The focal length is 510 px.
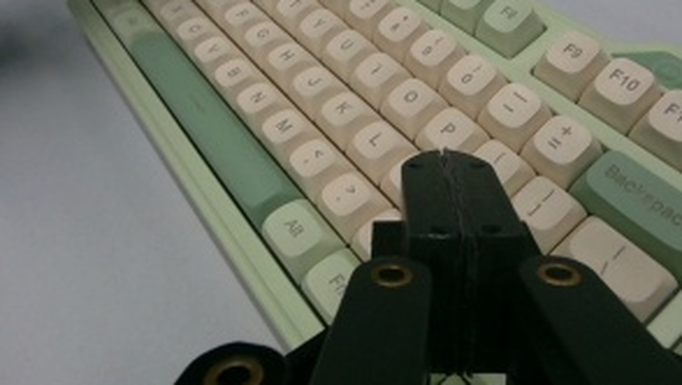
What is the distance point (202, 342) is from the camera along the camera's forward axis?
17.3cm

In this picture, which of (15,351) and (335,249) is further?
(15,351)

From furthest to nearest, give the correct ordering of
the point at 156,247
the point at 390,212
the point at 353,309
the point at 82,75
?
1. the point at 82,75
2. the point at 156,247
3. the point at 390,212
4. the point at 353,309

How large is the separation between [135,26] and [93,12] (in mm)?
38

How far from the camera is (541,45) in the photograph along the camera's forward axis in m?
0.166

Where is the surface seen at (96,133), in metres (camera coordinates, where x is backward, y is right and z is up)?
(-0.241, -0.110, 0.027)

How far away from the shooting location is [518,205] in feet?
0.448

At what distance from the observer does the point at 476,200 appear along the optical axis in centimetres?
8.3

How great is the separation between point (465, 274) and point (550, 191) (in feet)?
0.241

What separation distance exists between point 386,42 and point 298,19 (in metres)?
0.043

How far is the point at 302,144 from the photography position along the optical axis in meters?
0.171

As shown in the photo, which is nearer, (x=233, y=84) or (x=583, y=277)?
(x=583, y=277)

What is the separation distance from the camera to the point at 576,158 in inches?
5.32

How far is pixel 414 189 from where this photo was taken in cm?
9.0

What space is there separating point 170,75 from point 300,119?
0.066m

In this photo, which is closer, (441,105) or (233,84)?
(441,105)

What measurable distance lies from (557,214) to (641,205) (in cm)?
2.1

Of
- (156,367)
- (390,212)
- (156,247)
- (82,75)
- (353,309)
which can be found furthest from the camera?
(82,75)

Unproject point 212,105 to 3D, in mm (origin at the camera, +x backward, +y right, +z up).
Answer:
(-190, -47, 32)

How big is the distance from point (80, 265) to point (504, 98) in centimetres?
16.7

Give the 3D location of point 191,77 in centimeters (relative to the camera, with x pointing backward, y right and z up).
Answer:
(-20.1, -5.8, 4.5)

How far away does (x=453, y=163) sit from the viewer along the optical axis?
0.325 ft

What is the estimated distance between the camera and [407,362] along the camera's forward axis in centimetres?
5.3
